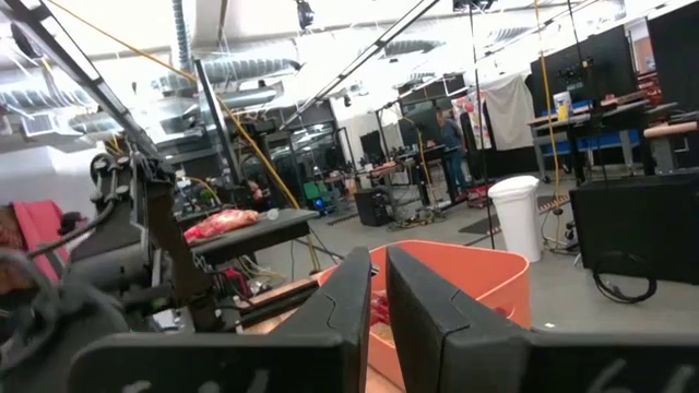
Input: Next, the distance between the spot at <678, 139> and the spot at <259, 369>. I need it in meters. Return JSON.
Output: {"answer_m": 2.68}
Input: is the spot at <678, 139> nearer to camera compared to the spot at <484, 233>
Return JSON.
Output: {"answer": true}
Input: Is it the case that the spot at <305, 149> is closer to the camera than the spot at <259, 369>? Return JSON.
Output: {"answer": false}
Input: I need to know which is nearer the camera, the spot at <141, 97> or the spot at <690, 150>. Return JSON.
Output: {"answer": "spot at <690, 150>"}
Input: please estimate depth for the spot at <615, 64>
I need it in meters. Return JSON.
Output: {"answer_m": 2.14}
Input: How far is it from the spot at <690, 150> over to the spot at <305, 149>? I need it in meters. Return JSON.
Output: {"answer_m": 4.39}
